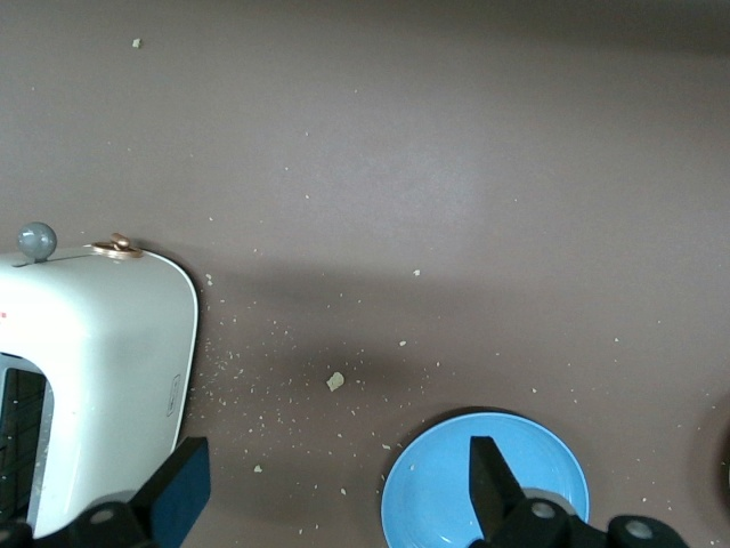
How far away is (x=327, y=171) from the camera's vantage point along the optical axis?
1.339 ft

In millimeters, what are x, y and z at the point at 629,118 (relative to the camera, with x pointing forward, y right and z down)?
(398, 236, -146)

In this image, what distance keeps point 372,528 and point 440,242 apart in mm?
298

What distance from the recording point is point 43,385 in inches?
11.95

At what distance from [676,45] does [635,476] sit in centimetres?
40.8

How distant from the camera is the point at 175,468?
0.414ft

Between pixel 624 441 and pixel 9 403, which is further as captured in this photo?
pixel 624 441

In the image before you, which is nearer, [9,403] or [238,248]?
[9,403]

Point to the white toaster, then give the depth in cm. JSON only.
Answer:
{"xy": [103, 365], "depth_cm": 27.8}

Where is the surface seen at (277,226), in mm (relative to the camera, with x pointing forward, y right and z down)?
(415, -85, -49)

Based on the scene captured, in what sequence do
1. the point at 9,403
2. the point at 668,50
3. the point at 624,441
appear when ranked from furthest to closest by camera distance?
the point at 624,441
the point at 668,50
the point at 9,403

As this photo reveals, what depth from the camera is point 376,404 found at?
0.433m

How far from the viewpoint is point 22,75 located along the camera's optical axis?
402 mm

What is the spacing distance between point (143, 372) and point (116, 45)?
29.7 centimetres

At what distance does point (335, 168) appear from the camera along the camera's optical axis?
1.337 feet

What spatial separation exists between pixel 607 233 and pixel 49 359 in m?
0.450

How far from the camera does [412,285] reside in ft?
1.376

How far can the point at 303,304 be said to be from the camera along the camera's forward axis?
1.388 feet

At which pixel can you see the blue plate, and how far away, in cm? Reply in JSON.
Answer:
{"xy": [432, 490], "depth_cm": 43.7}
